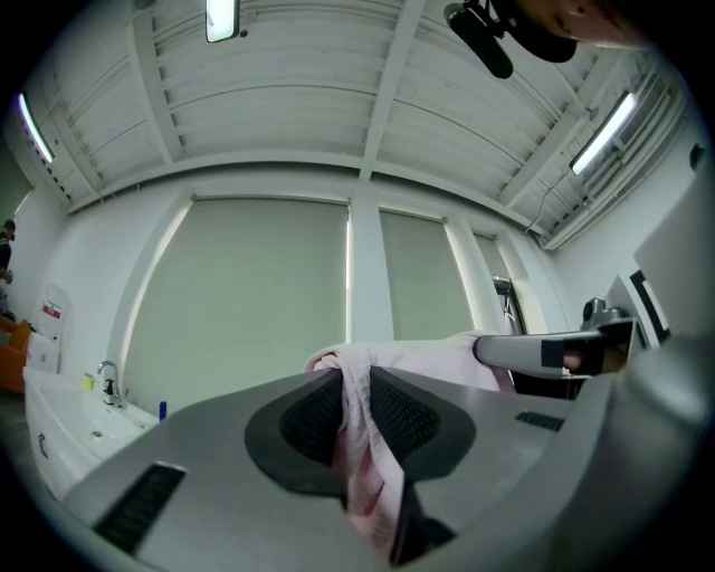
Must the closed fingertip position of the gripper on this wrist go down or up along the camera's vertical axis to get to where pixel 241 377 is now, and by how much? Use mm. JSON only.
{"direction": "down", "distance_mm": 441}

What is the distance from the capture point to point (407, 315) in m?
1.090

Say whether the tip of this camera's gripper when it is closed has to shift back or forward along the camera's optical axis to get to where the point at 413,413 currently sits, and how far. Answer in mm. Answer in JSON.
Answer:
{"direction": "back", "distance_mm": 46}

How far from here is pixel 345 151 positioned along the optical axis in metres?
1.235

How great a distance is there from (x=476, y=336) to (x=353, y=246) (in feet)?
3.279

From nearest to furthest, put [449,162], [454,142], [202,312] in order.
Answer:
[202,312]
[454,142]
[449,162]

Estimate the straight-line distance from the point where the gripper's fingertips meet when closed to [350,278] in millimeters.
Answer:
934

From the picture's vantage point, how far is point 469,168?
4.339 ft

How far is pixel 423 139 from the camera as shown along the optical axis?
1154mm

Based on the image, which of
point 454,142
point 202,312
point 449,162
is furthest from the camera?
point 449,162

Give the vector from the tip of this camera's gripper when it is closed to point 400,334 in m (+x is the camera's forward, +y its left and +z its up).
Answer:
(0.917, -0.274, -0.254)

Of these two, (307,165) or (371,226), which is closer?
(371,226)

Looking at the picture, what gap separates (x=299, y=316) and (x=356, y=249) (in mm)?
547

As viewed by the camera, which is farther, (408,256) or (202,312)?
(408,256)

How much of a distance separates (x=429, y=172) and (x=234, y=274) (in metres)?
1.877

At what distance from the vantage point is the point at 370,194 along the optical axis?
1.358 metres

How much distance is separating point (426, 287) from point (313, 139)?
61.63 inches

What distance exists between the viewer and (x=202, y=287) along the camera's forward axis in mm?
904

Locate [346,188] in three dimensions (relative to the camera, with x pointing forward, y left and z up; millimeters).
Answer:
(1322, 75, 834)

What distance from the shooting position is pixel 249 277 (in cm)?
100.0

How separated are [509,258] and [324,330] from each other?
2.122m

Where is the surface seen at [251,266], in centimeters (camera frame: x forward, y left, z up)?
(103.7, 70.1, 13.3)

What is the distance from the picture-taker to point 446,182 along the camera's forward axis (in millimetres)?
1333

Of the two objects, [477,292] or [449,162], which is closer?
[477,292]

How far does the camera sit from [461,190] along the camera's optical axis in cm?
138.2

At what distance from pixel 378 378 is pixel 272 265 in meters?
1.148

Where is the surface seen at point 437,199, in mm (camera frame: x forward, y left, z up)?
(1462, -801, 852)
